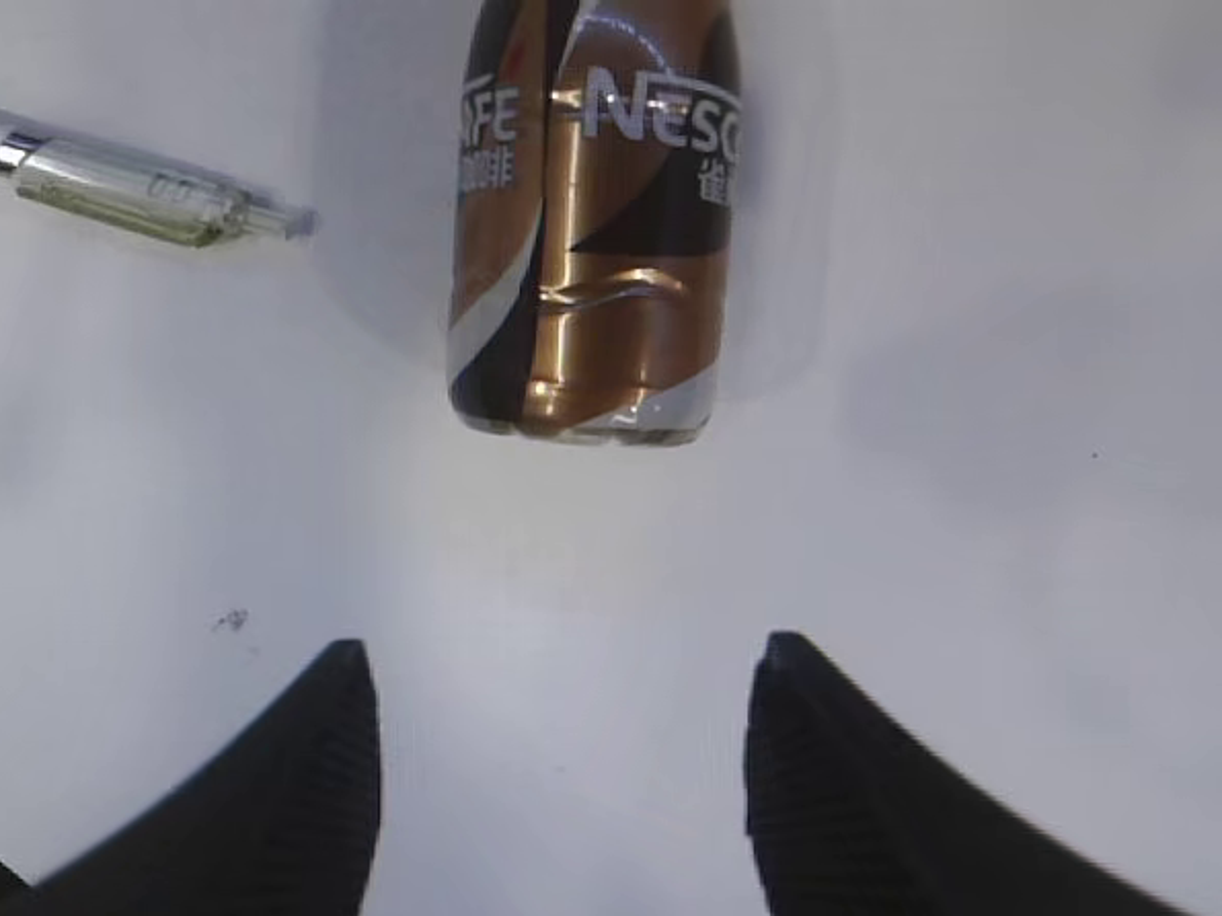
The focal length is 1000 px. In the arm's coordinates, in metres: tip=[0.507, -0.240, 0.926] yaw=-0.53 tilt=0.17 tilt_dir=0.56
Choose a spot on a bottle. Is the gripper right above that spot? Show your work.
Bottle: pixel (598, 107)
Spot straight below the gripper: (505, 407)
Gap right in the image ≈ 0.016 m
Gap up in the image ≈ 0.068 m
Image right, in the arm's axes = (cos(yaw), sin(yaw)) = (cos(-0.53), sin(-0.53)) = (0.863, -0.506)
Image up, in the arm's axes = (-sin(yaw), cos(yaw)) = (0.506, 0.863)
Move = gap right × image right + gap up × image up = 0.016 × (0.863, -0.506) + 0.068 × (0.506, 0.863) = (0.048, 0.051) m
New position = tip + move = (0.507, -0.240) + (0.048, 0.051) = (0.555, -0.189) m
Distance to move = √(0.048² + 0.051²) = 0.070 m
Lined up (within 0.02 m)? 0.070 ≥ 0.02, so no
